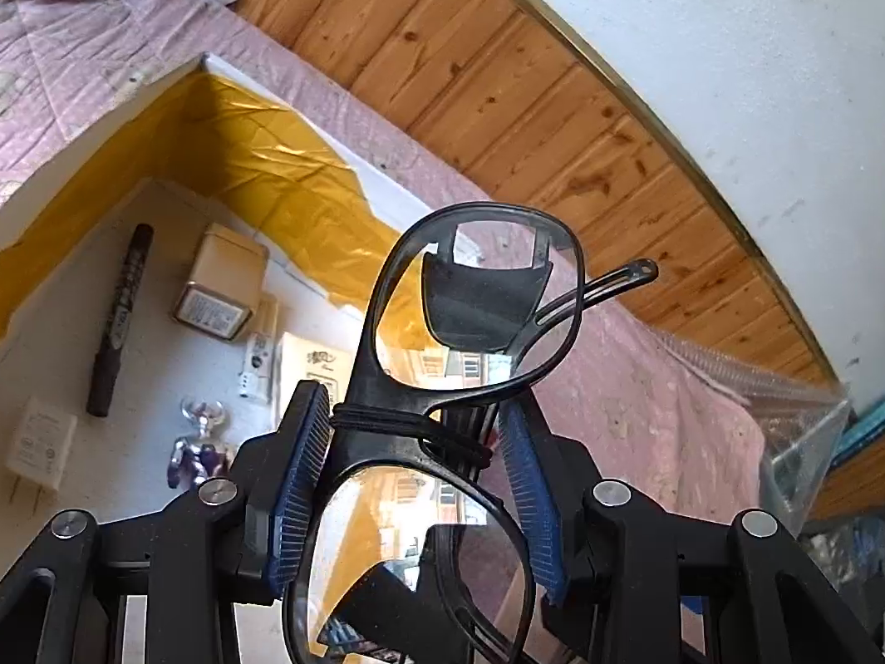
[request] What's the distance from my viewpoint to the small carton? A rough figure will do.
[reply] approximately 29 centimeters
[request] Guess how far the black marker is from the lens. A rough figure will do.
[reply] approximately 26 centimeters
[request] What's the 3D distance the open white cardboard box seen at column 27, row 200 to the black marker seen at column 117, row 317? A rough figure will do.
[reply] approximately 11 centimeters
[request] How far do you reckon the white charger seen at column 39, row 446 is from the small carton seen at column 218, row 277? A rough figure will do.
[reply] approximately 14 centimeters
